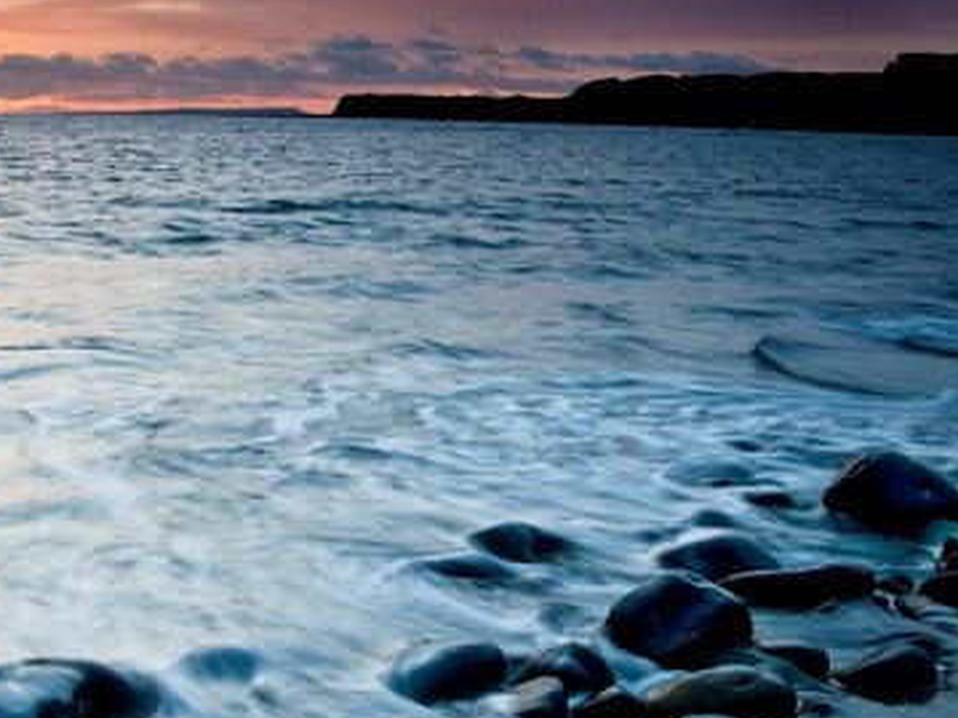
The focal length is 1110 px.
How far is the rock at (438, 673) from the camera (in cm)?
325.2
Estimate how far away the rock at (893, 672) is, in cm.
318.2
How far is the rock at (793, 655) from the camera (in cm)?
329.3
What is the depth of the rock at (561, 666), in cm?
319.4
